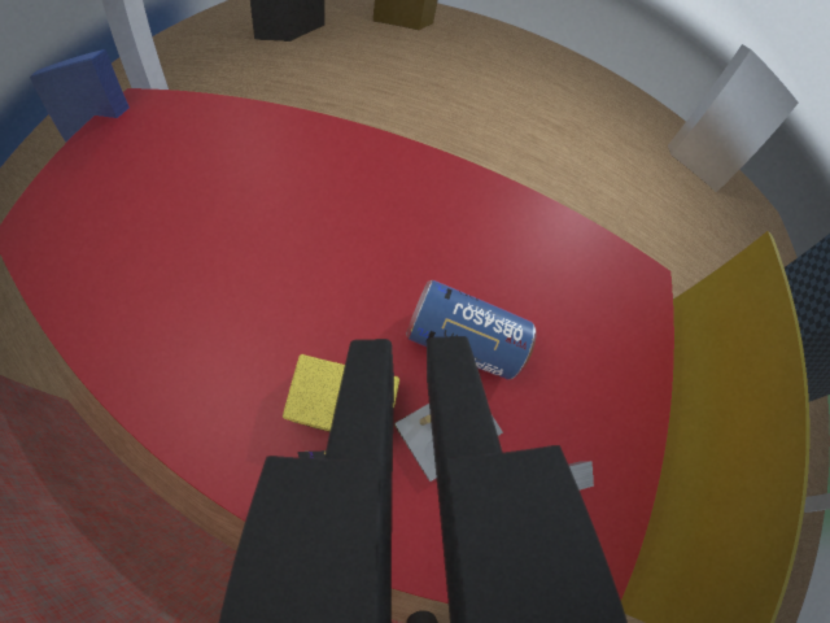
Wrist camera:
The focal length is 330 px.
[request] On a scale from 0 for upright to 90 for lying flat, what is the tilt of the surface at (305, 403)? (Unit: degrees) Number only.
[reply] 90
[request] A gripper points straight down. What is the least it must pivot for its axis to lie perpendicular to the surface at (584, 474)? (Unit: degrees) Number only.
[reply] 0
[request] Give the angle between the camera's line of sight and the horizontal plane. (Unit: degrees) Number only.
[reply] 65
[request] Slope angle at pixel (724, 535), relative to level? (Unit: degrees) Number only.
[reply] 90
